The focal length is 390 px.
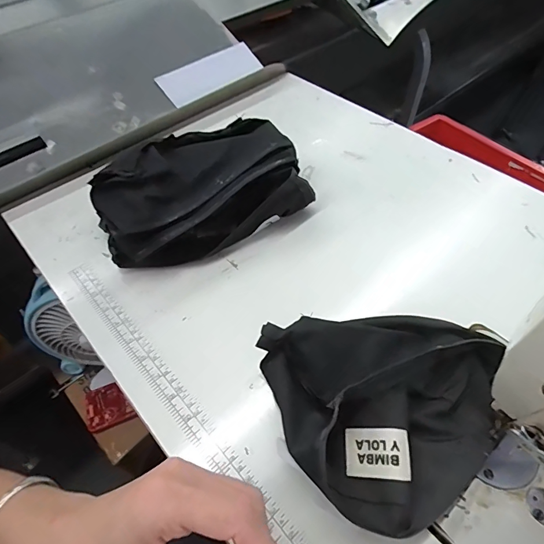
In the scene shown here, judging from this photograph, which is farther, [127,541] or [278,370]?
[278,370]

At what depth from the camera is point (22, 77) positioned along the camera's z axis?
72.8 centimetres

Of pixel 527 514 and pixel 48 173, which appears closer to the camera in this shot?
pixel 527 514

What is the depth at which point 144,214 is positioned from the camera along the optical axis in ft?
1.36

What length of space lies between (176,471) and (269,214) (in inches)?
11.88

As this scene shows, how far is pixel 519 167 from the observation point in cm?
103.4

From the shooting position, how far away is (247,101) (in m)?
0.67

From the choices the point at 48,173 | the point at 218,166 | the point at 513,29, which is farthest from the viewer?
the point at 513,29

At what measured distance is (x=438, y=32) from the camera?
1791 millimetres

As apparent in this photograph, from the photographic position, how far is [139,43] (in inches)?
37.54

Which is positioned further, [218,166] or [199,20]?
[199,20]

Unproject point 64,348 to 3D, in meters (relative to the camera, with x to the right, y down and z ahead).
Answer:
(-0.366, 0.135, 0.684)

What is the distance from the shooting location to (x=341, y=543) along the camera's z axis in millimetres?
285

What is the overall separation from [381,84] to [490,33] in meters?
0.82

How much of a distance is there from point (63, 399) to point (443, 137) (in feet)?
3.83

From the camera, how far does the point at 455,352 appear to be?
0.32 metres

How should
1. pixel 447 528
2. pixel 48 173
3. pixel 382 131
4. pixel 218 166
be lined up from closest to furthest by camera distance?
pixel 447 528
pixel 218 166
pixel 48 173
pixel 382 131

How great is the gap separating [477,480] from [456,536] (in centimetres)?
4.4

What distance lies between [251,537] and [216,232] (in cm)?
34.6

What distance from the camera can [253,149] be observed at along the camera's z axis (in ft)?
1.50

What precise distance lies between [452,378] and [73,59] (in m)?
0.93

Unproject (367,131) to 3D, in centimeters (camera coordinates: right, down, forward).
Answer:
(14.7, -21.8, 60.3)

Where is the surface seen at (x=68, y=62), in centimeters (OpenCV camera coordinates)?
(-43.0, -44.3, 80.4)
